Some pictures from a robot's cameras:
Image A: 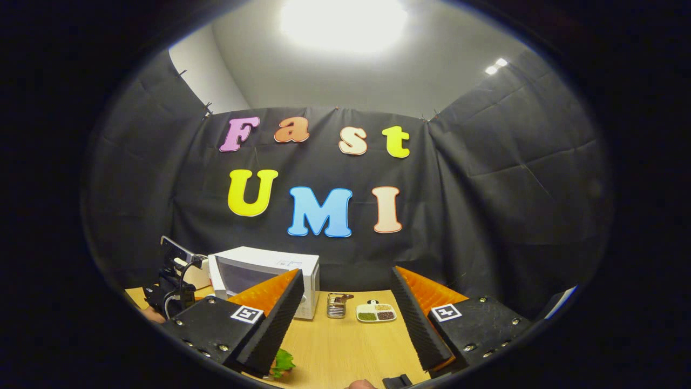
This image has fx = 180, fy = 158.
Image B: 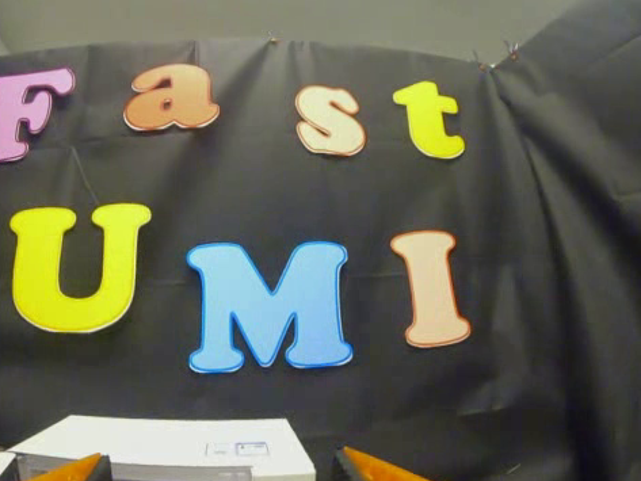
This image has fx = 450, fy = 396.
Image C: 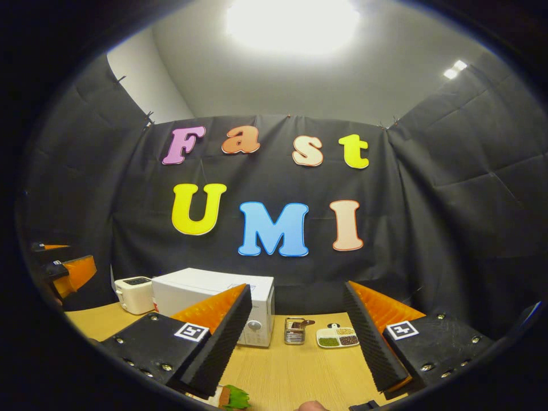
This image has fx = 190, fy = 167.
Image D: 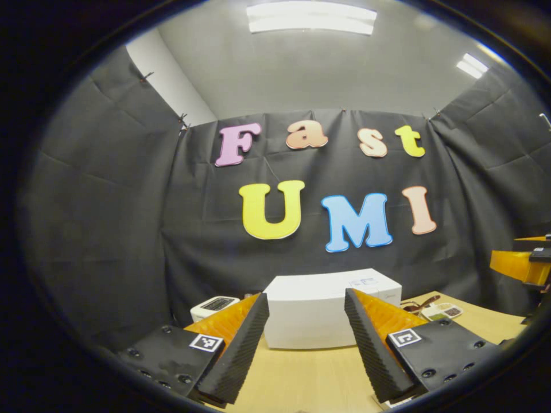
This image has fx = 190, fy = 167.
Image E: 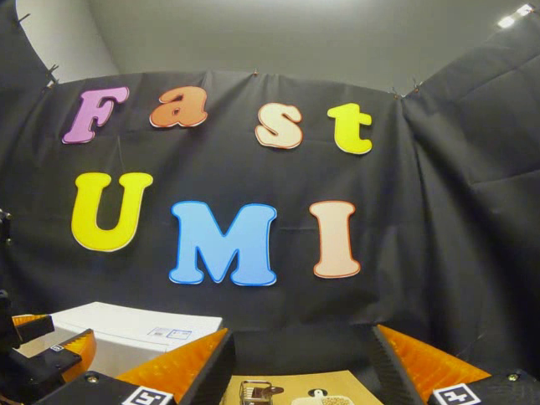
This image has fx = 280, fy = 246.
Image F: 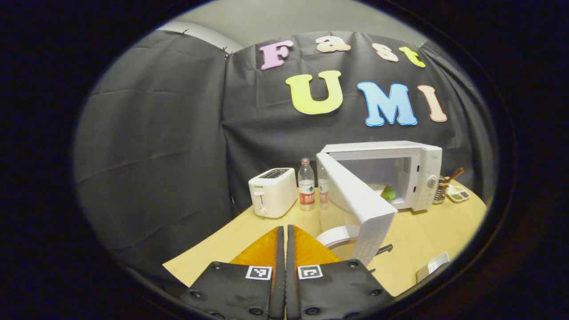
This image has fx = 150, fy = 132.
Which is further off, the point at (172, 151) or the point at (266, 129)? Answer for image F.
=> Looks like the point at (266, 129).
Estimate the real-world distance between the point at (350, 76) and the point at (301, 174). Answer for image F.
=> About 74.0 centimetres, straight-line.
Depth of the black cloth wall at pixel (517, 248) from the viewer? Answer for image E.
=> Depth: 47.5 centimetres.
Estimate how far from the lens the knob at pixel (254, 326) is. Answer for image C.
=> The camera is 43.4 centimetres from the knob at pixel (254, 326).
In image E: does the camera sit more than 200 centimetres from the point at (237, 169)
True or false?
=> false
